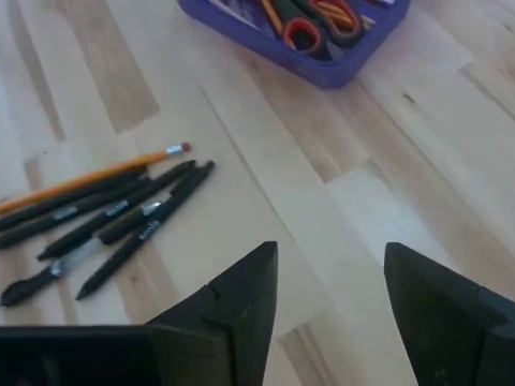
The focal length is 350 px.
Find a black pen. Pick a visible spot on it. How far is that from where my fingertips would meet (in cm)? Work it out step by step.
Where the fingertips would meet: at (332, 254), depth ≈ 10.9 cm
Black pen: at (185, 189), depth ≈ 28.4 cm
Forward = object depth - fingertip depth = 28.4 - 10.9 = 17.5 cm
Right of the fingertips ≈ -10.3 cm
Down from the fingertips ≈ -2.3 cm
Straight-line distance = sqrt(forward^2 + right^2 + down^2) = sqrt(17.5^2 + (-10.3)^2 + (-2.3)^2) = 20.4 cm
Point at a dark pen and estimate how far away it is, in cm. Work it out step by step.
Pixel: (70, 241)
Edges: (40, 260), (194, 163)
Size in the image = sqrt((194 - 40)^2 + (260 - 163)^2) = 182 px
Physical size ≈ 14.4 cm
Distance from the camera = focal length * physical size / size in the image = 350 * 14.4 / 182 = 27.7 cm
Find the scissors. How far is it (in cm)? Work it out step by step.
Pixel: (311, 21)
Edges: (276, 30), (364, 30)
Size in the image = 364 - 276 = 88 px
Physical size ≈ 8.0 cm
Distance from the camera = focal length * physical size / size in the image = 350 * 8.0 / 88 = 31.8 cm
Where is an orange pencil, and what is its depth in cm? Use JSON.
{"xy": [175, 149], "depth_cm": 30.3}
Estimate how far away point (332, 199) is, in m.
0.27
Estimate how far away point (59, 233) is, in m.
0.29
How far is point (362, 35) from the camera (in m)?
0.30
